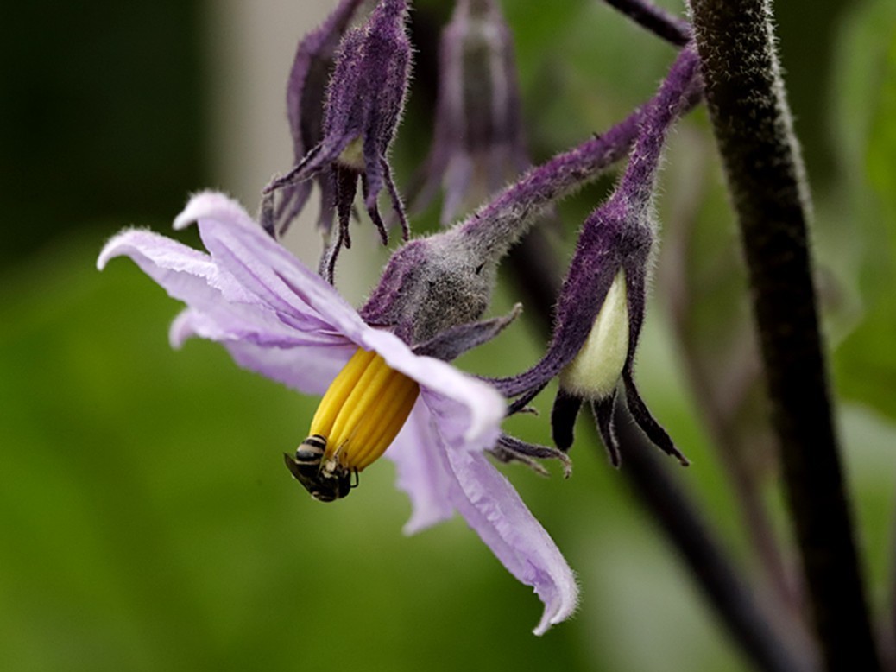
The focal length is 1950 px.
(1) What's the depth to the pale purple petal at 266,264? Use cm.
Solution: I'd estimate 12.9 cm.
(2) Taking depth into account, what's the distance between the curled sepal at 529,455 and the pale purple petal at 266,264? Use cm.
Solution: I'd say 2.3 cm.
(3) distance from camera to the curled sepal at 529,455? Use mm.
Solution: Roughly 134 mm.
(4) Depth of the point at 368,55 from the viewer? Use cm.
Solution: The camera is 13.8 cm from the point at 368,55.
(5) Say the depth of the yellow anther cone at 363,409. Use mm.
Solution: 138 mm or so.
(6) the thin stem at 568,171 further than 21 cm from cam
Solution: no
